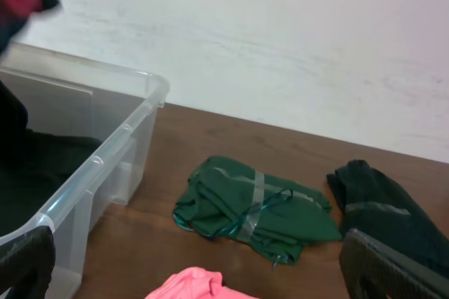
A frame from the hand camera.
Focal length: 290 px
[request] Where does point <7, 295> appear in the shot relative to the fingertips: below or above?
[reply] Below
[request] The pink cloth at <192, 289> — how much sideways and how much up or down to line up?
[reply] Left 0.004 m, down 0.130 m
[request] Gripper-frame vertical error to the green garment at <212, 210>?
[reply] Down 0.123 m
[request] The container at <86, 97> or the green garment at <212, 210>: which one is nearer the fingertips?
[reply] The green garment
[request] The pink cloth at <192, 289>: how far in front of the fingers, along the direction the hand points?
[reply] 0.091 m
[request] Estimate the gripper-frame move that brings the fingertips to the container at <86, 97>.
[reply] Left 0.140 m, down 0.025 m, forward 0.283 m
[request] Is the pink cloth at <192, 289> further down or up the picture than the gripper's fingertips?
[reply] Down
